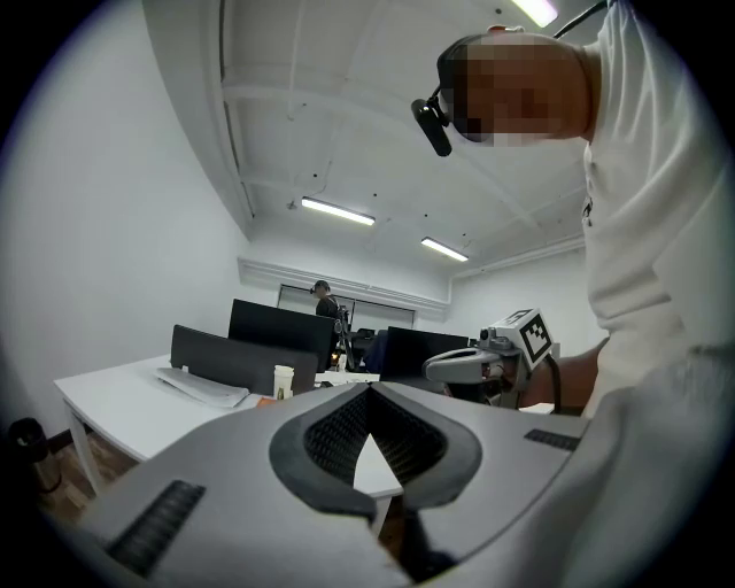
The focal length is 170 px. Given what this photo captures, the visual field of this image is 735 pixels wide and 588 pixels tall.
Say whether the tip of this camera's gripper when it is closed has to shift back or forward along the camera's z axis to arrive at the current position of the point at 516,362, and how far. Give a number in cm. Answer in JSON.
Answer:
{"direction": "forward", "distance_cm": 7.0}

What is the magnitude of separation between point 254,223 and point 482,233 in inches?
204.58

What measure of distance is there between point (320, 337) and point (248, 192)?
366.5 cm

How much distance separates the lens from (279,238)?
360.0 cm

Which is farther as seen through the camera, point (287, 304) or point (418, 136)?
point (287, 304)

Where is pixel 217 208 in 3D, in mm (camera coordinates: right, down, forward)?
(-2186, -1252, 1904)

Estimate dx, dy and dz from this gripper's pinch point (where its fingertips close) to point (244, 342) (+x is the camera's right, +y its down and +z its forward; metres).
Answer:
(-0.635, 0.195, 0.645)

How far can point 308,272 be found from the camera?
3474 millimetres

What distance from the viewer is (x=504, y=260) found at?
3071mm

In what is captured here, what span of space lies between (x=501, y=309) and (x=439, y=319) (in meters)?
1.833

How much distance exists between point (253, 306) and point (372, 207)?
3.040 m

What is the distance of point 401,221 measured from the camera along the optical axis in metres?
3.411

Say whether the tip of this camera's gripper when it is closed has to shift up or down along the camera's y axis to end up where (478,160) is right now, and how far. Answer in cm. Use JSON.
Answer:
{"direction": "up", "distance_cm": 191.2}

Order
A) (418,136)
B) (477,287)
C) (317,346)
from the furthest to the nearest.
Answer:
(477,287) > (418,136) > (317,346)

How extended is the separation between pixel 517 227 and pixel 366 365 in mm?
3850

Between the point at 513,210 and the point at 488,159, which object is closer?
the point at 488,159

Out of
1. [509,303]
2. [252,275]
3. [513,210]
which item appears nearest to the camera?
[513,210]

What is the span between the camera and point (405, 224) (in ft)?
11.427

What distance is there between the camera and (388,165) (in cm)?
227.3

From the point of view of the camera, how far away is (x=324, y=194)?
119.46 inches

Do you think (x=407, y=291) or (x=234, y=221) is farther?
(x=407, y=291)

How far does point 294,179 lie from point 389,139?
1743mm

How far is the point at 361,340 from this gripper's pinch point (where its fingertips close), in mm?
3140

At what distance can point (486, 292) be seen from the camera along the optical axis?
3.591m

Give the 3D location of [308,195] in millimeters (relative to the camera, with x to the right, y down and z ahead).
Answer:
(-1107, -1840, 2894)

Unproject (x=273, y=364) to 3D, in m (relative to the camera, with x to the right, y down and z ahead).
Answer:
(-0.480, 0.363, 0.790)

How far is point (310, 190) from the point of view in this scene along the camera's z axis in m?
2.719
